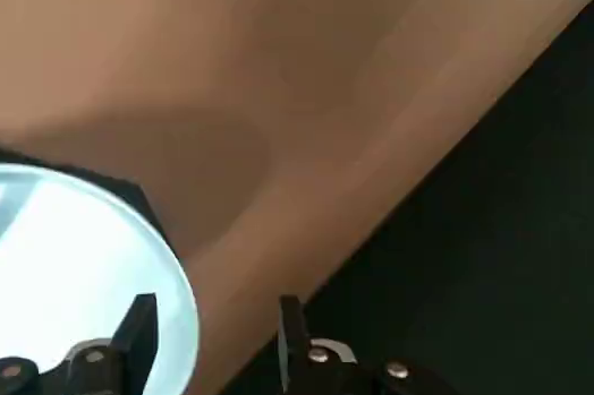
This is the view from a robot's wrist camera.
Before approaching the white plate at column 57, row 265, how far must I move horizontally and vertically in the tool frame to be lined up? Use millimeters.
Move 108 millimeters left and 24 millimeters down.
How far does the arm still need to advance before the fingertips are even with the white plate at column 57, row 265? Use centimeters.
About 11.4 centimeters, forward only.
